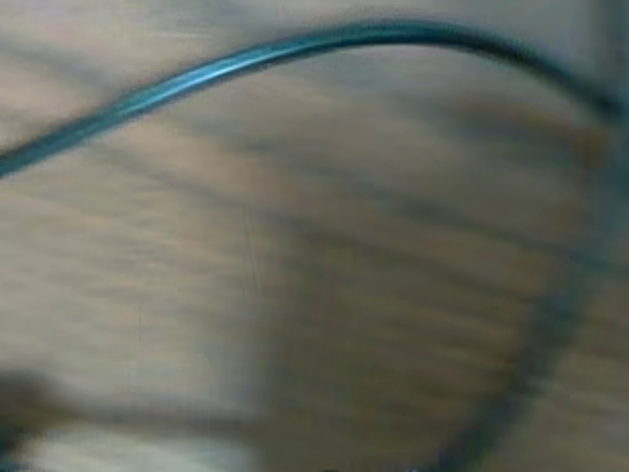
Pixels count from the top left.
Query: More than 0.073m between the camera and point (407, 317)?
Result: Yes.
Query: Work out how far point (56, 440) is from the camera's viewpoint.
Result: 0.138m.
Query: At what distance from the camera does point (229, 60) appear?
Result: 0.148m.
Query: What depth would a depth sensor at the camera report for point (168, 282)?
Result: 0.141m.
Query: Depth to point (344, 213), please.
Result: 0.138m.
Query: From this vantage point, how far off is point (135, 454)?
Result: 0.135m.
Query: How far does point (276, 29) lie from the point of view of this shot?
Result: 0.149m.
